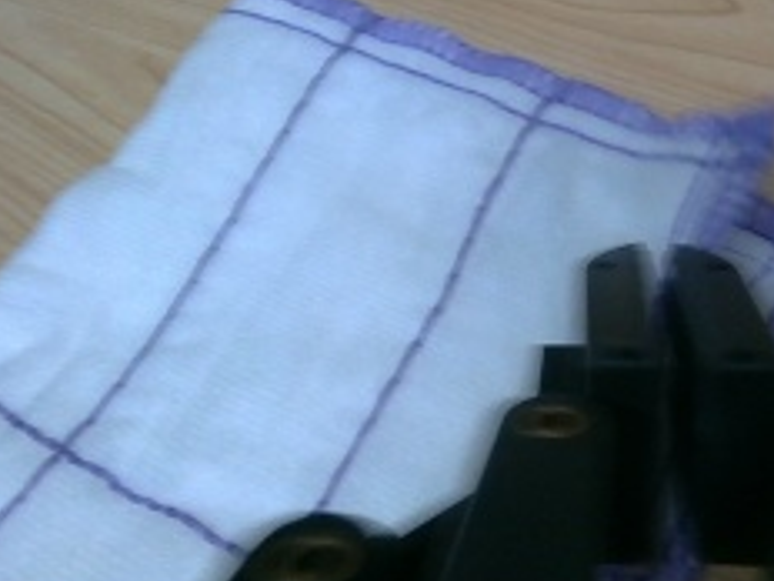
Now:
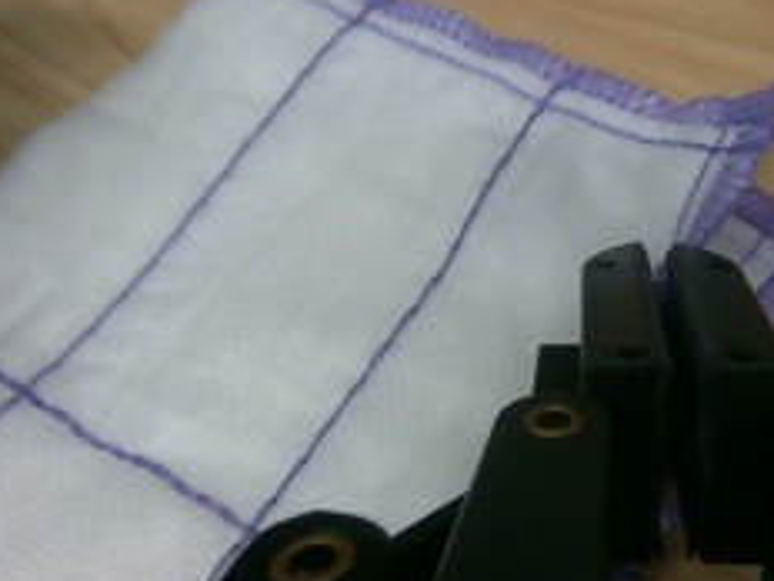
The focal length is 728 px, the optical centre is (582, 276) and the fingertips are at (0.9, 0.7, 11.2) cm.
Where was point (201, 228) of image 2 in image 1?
[214, 275]
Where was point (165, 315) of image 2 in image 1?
[186, 365]
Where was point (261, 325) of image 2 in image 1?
[275, 369]
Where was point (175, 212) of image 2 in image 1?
[187, 261]
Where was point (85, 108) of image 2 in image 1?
[99, 163]
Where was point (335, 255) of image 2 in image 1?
[341, 295]
